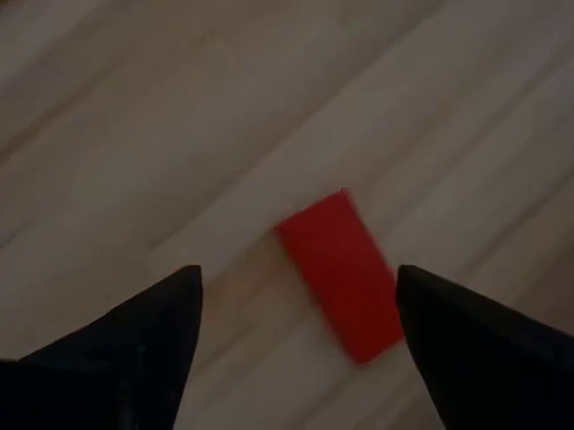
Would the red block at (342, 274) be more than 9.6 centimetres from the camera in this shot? yes
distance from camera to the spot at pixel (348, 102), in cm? It's roughly 16.7 centimetres from the lens.
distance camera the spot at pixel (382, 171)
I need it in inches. It's roughly 6.5 inches from the lens.
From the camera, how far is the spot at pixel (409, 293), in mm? Maybe 100 millimetres.
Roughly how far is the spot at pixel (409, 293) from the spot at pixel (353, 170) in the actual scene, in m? 0.074 metres
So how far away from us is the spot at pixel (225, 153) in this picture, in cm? The depth is 15.7 centimetres.
